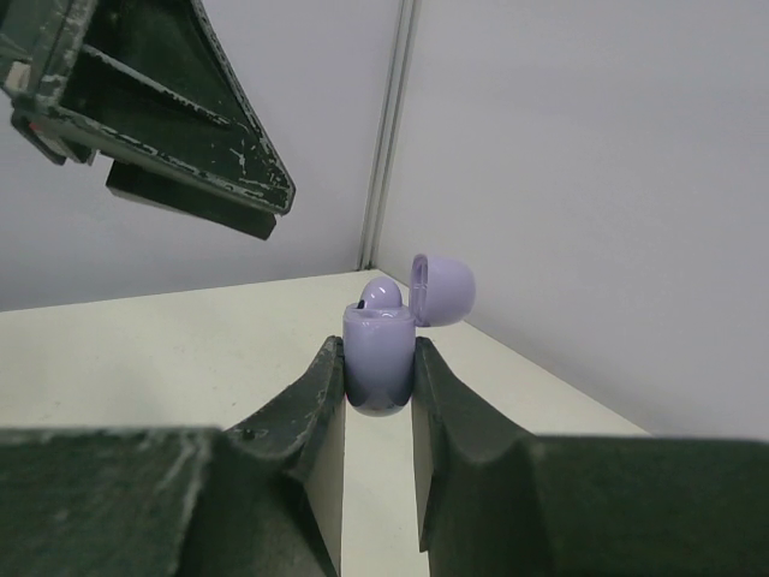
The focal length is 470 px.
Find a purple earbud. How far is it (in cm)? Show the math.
Location: (380, 327)
Endpoints: (348, 397), (443, 259)
Apparent size = √((443 − 348)² + (397 − 259)²) = 168 px
Actual size ≈ 4.5 cm
Distance from the camera = focal length × actual size / apparent size = 470 × 4.5 / 168 = 12.6 cm
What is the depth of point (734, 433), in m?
0.533
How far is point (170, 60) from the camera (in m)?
0.160
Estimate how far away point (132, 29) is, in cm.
15.5
